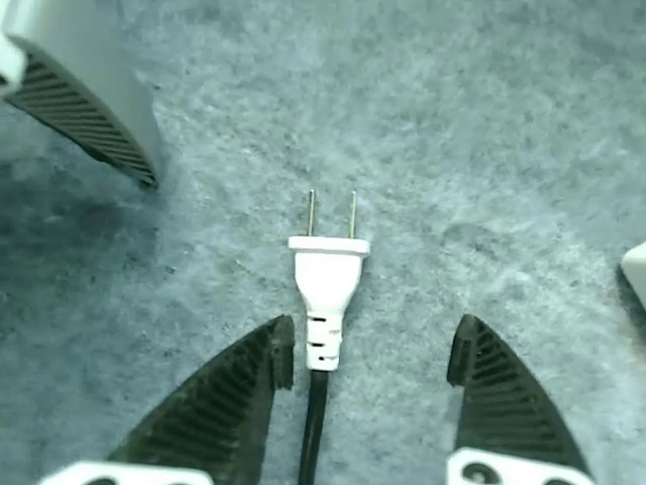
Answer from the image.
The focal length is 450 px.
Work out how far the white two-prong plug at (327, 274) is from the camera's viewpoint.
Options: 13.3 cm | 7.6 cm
13.3 cm
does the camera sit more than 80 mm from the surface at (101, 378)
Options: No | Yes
Yes
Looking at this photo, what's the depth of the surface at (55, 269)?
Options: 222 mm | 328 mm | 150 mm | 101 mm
150 mm
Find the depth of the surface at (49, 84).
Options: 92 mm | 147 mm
92 mm
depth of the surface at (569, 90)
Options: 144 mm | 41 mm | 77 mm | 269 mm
144 mm
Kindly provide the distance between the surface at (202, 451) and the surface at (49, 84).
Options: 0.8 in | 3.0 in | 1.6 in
3.0 in
